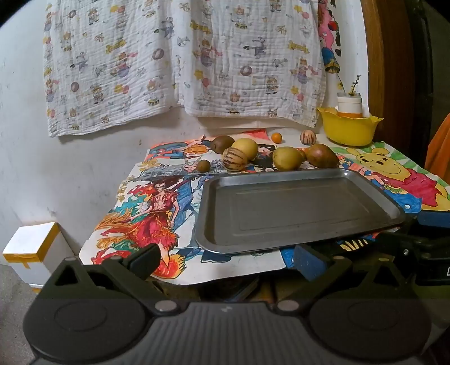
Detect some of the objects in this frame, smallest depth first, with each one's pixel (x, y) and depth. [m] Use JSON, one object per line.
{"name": "gray metal tray", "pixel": [242, 213], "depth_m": 0.306}
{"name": "yellow round fruit", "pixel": [286, 158], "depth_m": 0.395}
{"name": "brown round fruit", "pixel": [319, 155], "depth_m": 0.410}
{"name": "striped pepino melon", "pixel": [234, 159], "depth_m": 0.414}
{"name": "brown round fruit", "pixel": [204, 166], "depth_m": 0.438}
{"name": "yellow round fruit", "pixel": [247, 145], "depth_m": 0.466}
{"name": "yellow plastic bowl", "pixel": [345, 130], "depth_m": 0.514}
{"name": "brown round fruit", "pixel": [218, 145], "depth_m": 0.515}
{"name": "brown round fruit", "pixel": [308, 137], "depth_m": 0.561}
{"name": "small orange fruit", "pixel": [276, 137], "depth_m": 0.593}

